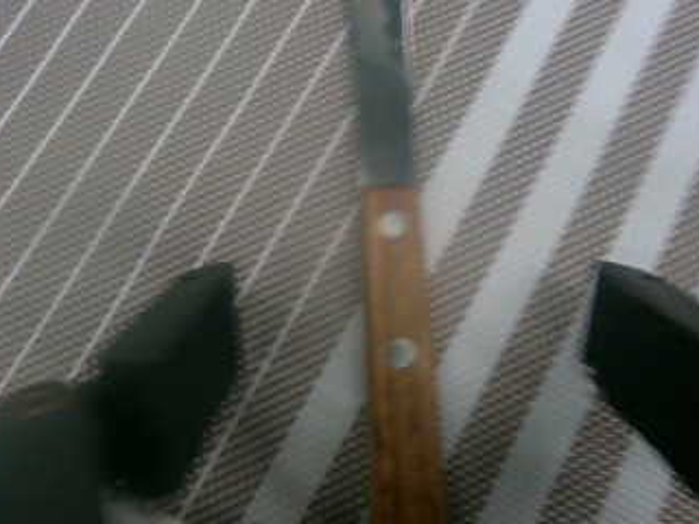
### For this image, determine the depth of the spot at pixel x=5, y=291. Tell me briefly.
Depth: 11.4 centimetres.

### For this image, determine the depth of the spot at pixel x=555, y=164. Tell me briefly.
Depth: 11.3 centimetres.

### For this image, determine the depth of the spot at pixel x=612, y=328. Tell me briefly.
Depth: 7.7 centimetres.

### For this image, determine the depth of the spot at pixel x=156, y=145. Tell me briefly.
Depth: 11.8 centimetres.

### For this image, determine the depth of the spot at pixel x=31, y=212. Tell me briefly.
Depth: 11.7 centimetres.

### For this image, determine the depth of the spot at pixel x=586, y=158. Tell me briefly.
Depth: 11.3 centimetres.

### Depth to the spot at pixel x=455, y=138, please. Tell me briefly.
Around 11.5 centimetres.

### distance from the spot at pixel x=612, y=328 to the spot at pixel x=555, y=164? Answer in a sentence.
They're about 5.0 centimetres apart.

